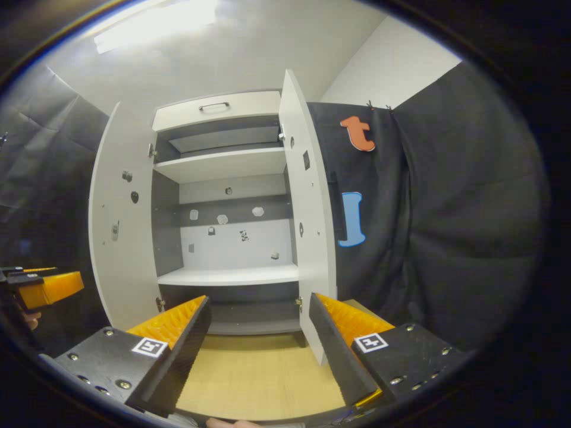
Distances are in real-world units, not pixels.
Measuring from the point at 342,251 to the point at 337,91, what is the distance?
6.949 feet

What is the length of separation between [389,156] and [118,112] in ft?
4.153

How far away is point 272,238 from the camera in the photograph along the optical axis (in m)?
0.846

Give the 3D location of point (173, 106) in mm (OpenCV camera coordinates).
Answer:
(-430, -511, 559)

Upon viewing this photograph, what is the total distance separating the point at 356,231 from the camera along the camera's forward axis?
0.960 metres

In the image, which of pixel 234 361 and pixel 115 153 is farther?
pixel 234 361

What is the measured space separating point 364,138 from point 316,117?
327 mm

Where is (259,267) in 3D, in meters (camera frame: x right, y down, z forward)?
(-0.104, 0.250, 0.744)

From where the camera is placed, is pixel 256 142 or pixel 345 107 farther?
pixel 345 107

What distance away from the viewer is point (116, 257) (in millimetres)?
313

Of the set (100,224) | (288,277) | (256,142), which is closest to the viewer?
(100,224)

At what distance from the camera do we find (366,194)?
3.184 ft

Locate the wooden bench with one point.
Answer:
[256,374]

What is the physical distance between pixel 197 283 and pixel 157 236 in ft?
0.821

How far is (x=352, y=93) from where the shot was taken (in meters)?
1.517

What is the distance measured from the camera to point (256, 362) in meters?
0.439

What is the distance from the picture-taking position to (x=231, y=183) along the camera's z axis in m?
0.854

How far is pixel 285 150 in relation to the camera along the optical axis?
0.588 m
